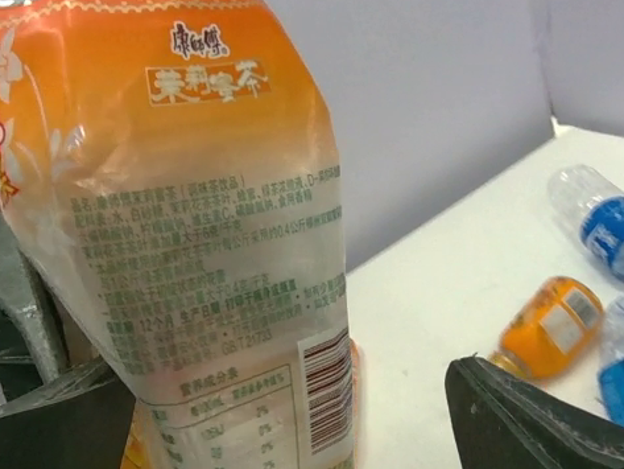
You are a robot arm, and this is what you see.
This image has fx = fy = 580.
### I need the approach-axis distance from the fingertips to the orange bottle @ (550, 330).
about 0.222 m

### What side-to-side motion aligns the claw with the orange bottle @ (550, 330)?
right: 0.227 m

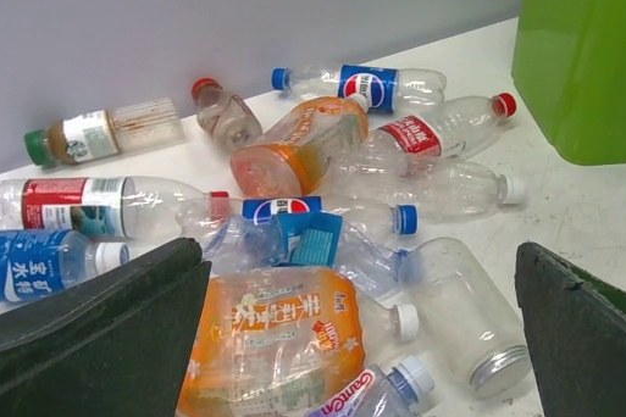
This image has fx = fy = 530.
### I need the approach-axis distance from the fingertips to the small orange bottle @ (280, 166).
about 0.271 m

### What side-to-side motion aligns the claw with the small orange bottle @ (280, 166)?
left: 0.093 m

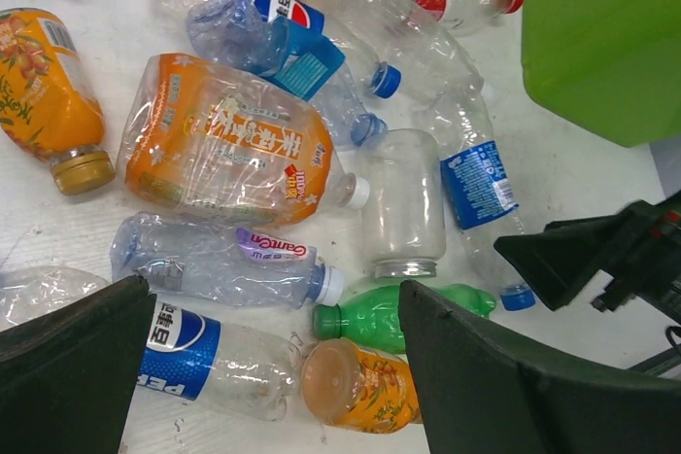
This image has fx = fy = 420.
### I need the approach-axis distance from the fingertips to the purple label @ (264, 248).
about 0.129 m

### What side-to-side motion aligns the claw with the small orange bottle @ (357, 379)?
right: 0.054 m

